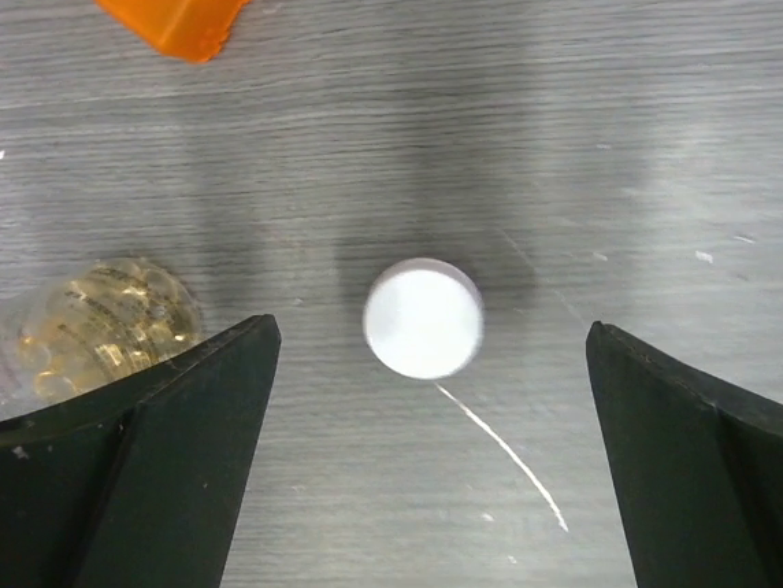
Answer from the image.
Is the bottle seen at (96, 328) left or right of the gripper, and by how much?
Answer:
Around 3.9 inches left.
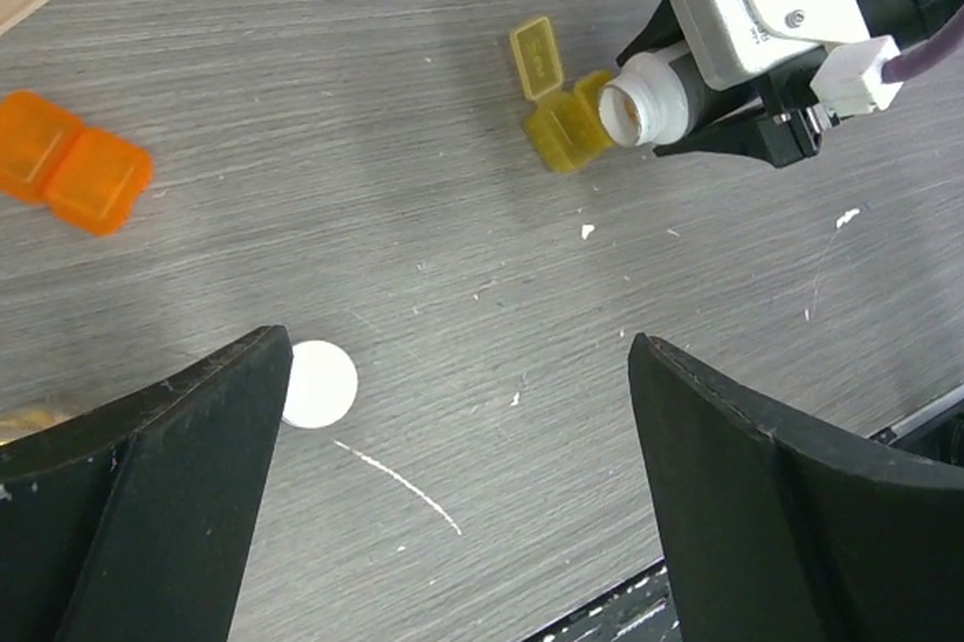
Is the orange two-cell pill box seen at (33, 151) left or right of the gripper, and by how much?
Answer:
Around 6.5 inches left.
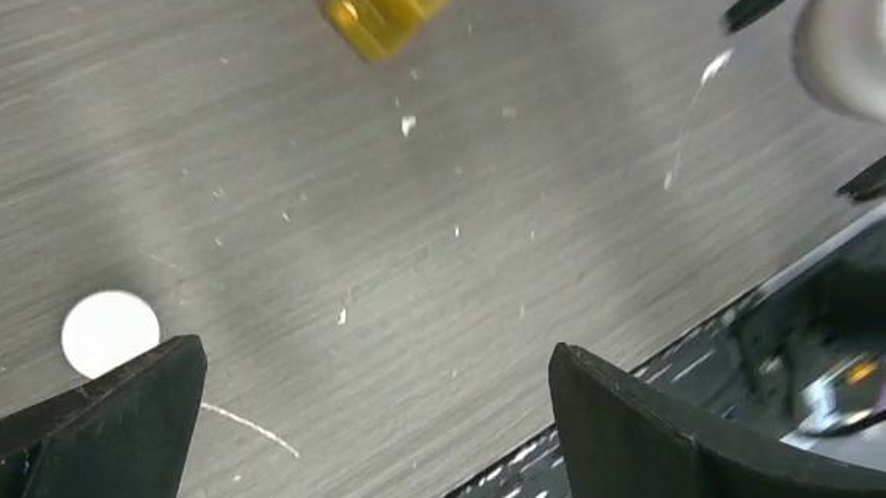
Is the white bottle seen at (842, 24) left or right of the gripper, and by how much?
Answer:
Around 4.2 inches right.
